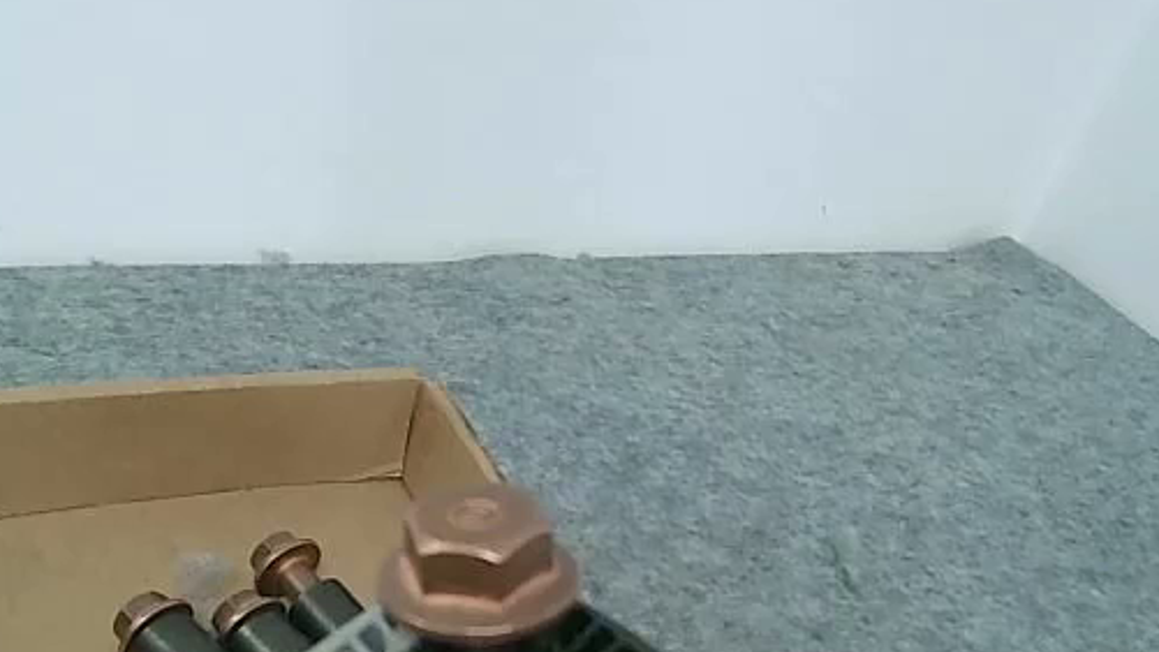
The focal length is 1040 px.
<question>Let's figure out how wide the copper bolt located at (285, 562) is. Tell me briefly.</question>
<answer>Close to 0.02 m.</answer>
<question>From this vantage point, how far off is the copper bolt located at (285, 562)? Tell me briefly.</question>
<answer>Close to 0.30 m.</answer>
